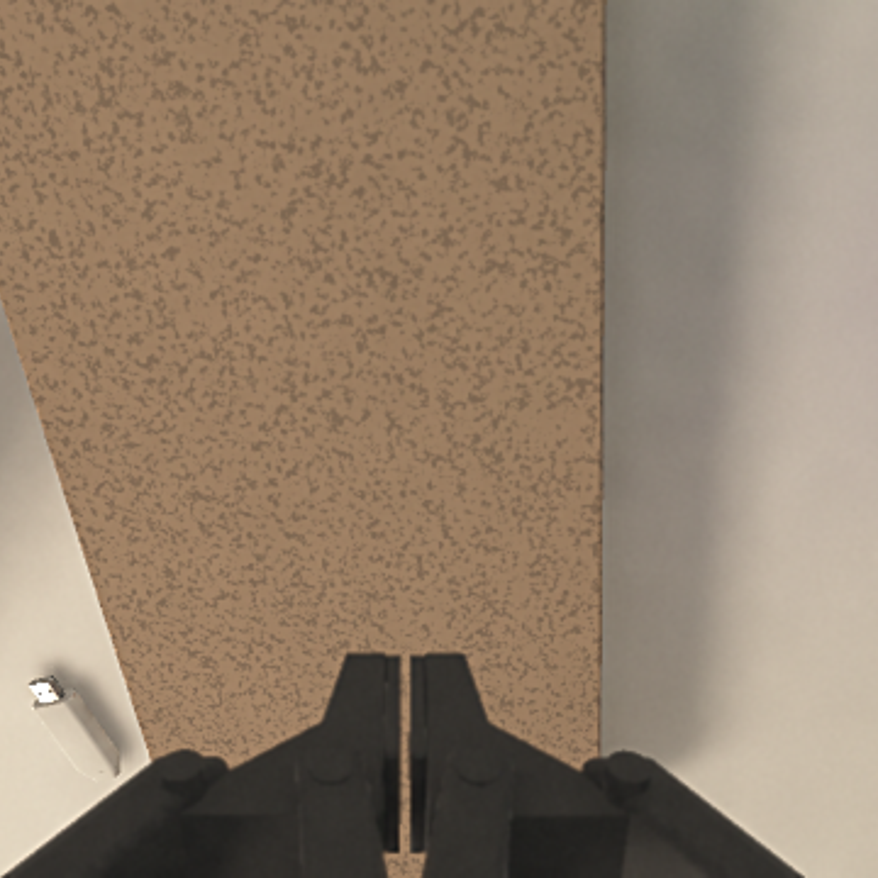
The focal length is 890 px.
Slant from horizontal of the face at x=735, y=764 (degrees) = 0
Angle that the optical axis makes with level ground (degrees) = 61
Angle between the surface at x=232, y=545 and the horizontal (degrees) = 0
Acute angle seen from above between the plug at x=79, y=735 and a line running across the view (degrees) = 70
